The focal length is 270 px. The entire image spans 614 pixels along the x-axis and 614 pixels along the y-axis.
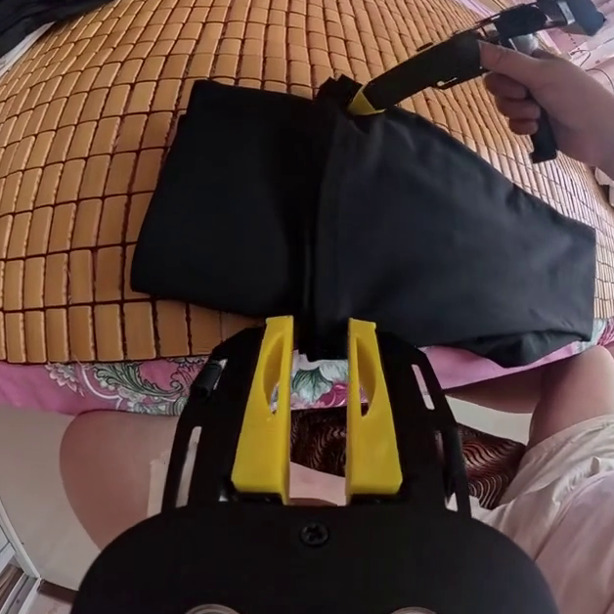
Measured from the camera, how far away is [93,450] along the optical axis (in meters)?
0.17

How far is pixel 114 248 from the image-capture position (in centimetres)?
18.7

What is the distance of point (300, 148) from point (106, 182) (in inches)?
6.67

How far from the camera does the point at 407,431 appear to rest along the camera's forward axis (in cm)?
7.0

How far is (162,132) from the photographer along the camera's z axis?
0.666ft

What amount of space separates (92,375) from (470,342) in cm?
35.8

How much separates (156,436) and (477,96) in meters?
0.66

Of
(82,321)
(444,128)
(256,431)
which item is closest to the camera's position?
(256,431)

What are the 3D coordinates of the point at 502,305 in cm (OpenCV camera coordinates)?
(20.9, -0.3, 25.0)

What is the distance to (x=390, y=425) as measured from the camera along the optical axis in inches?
2.84

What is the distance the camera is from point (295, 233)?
0.19 metres

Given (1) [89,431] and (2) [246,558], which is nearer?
(2) [246,558]

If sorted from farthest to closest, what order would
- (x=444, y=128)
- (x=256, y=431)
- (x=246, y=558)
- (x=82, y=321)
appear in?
1. (x=444, y=128)
2. (x=82, y=321)
3. (x=256, y=431)
4. (x=246, y=558)

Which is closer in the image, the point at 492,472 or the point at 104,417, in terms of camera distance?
the point at 104,417

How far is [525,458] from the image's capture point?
1.067ft

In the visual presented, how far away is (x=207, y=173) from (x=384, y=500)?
21.2 cm

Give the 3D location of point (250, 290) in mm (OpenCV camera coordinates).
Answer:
(-38, -11, 185)

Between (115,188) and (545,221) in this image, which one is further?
(545,221)

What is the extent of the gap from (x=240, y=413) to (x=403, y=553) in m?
0.06

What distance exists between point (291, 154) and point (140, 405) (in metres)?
0.24

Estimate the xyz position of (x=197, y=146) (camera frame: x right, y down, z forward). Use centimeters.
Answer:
(-8.5, -12.3, 18.2)

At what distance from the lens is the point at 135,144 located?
19.6 centimetres

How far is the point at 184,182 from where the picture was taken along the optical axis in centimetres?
17.6
